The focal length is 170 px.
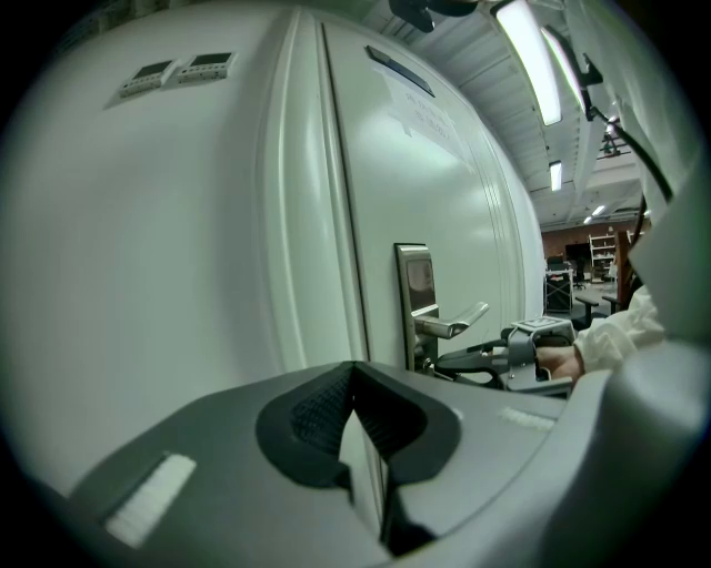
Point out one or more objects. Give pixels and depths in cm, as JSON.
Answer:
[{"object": "lever handle", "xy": [456, 325], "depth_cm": 20.2}]

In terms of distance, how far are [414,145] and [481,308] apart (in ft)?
1.099

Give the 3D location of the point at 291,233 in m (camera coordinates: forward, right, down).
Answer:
(0.147, -0.059, -0.047)

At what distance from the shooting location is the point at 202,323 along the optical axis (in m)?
0.119

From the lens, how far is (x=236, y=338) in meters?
0.133

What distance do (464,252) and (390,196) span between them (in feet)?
0.751

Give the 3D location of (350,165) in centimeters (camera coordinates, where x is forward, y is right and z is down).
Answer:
(19.8, -0.6, -15.9)

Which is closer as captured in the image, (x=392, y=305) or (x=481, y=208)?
(x=392, y=305)

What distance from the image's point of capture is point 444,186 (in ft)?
1.020

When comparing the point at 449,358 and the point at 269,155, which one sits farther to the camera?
the point at 449,358

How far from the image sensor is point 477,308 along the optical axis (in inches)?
9.29

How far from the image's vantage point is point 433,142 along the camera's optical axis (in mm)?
311

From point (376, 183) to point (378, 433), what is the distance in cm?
27.0

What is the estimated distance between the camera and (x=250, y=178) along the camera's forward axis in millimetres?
139

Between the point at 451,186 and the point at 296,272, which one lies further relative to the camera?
the point at 451,186

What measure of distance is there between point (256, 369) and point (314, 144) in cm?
26.0

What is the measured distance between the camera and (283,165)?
141 mm

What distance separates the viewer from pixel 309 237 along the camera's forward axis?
0.160 m
